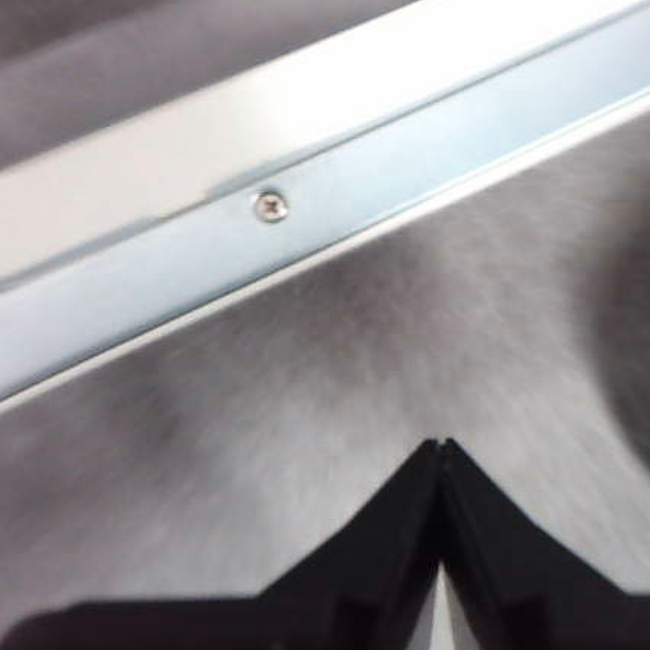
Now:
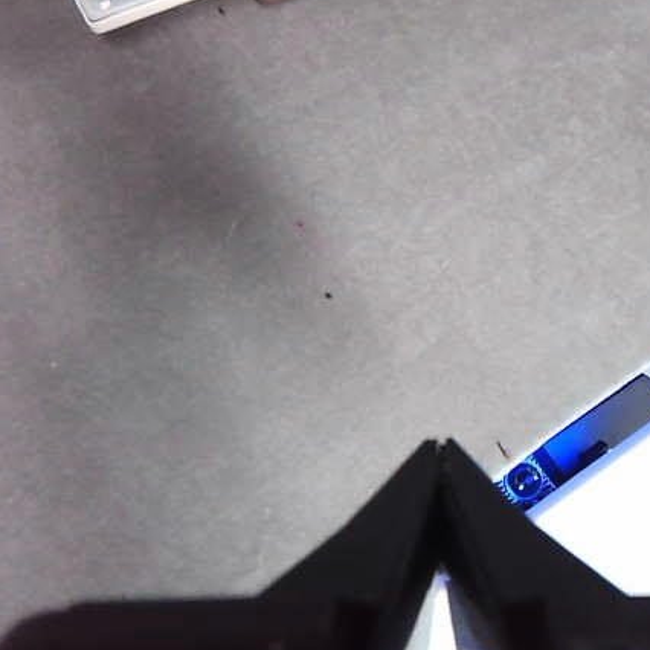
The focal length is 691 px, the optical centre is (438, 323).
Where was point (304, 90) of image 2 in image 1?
[331, 424]
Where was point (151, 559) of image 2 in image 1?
out of view
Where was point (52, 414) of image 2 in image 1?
out of view
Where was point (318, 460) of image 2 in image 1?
out of view
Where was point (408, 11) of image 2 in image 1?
[516, 258]
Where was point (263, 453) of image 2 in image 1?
out of view
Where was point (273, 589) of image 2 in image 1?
on the gripper
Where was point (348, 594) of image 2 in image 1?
on the gripper
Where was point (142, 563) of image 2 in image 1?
out of view
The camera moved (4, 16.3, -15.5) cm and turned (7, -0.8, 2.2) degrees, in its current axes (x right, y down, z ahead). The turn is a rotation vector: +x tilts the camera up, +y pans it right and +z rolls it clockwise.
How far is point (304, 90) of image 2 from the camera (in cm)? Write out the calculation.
Same point in image 1: (331, 424)
Lens distortion: small
Corrected for the turn = (331, 424) rotated by (-7, 0.8, -2.2) degrees = (344, 516)
Disparity in y = 516 - 90 = 426 px
Pixels from centre = 516 - 323 = 193 px
Depth = (focal length * move down - pixels from centre * move ahead) / disparity = (691 * 16.3 - 193 * (-15.5)) / 426 = (11263.3 - (-2991.5)) / 426 = 14254.8 / 426 = 33.5 cm
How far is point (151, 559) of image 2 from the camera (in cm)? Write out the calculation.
Same point in image 1: out of view, so can't triangulate
Depth by eye ~ 28.8 cm
